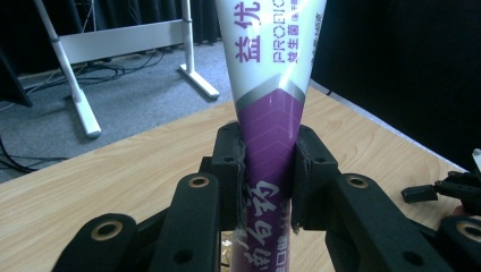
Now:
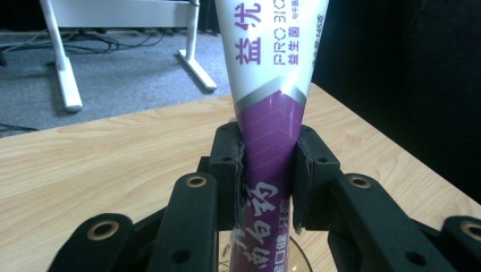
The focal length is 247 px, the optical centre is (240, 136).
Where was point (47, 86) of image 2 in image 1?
[68, 118]
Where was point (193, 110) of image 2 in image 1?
[195, 120]
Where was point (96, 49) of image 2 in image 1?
[105, 77]
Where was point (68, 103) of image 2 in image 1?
[89, 130]
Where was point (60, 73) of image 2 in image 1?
[77, 104]
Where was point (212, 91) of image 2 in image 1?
[216, 98]
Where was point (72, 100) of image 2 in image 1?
[91, 127]
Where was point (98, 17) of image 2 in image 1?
[103, 49]
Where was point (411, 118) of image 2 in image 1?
[407, 94]
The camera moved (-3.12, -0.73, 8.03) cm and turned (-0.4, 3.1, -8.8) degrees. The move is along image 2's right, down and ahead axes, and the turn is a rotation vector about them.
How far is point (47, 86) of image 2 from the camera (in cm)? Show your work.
Same point in image 1: (68, 118)
Lens distortion: small
With the camera's turn undone = (68, 118) rotated by (0.4, -3.1, 8.8) degrees = (52, 87)
Disparity in x = 52 - 47 = 5 px, too small to triangulate
Depth ≈ 128.0 cm
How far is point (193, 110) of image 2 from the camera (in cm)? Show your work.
Same point in image 1: (195, 120)
Lens distortion: small
With the camera's turn undone = (195, 120) rotated by (0.4, -3.1, 8.8) degrees = (184, 110)
Disparity in x = 184 - 193 = -9 px, too small to triangulate
Depth ≈ 39.1 cm
